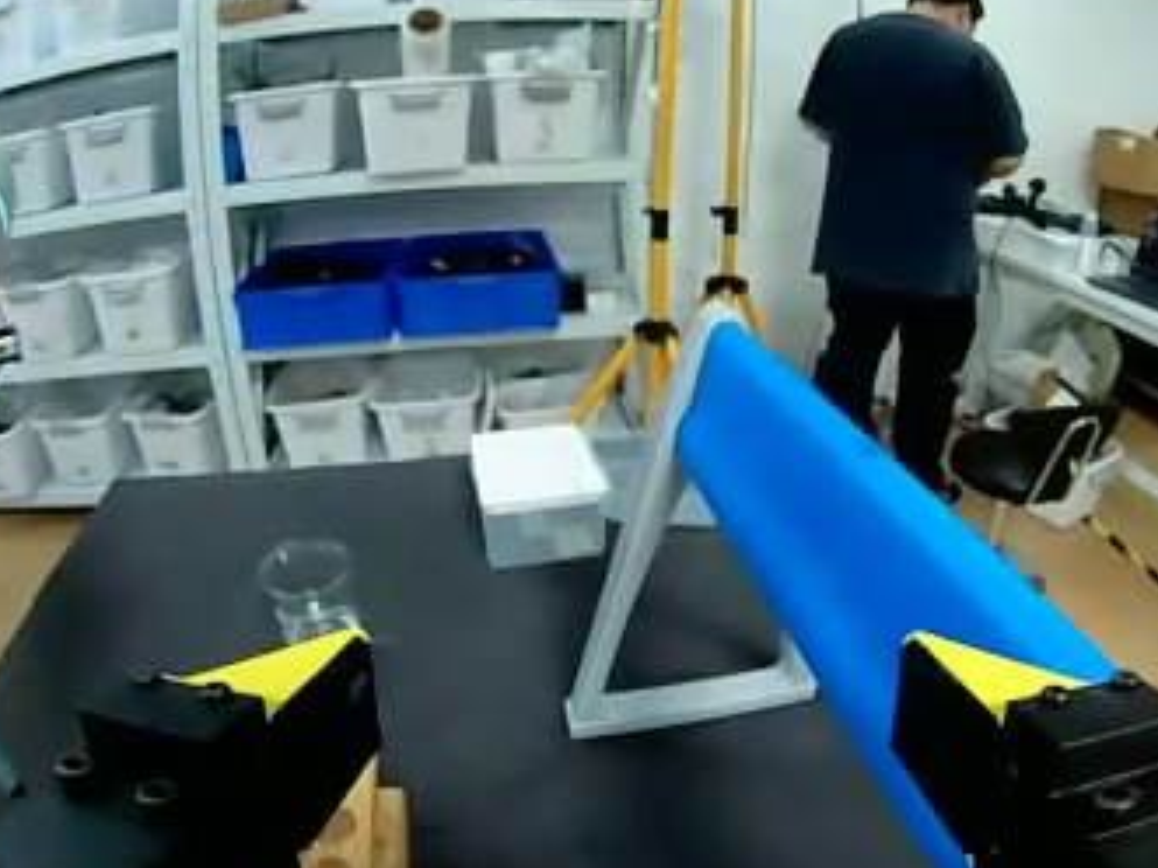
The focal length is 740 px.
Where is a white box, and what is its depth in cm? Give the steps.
Pixel: (537, 477)
Edge pixels: (480, 503), (608, 485)
Span in the image = sqrt((608 - 480)^2 + (503 - 485)^2) = 129 px
Actual span: about 10.5 cm
Depth = focal length * actual span / span in the image = 740 * 10.5 / 129 = 60.2 cm
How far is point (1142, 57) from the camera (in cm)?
262.7
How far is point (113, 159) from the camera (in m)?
1.505
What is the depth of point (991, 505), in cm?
212.6
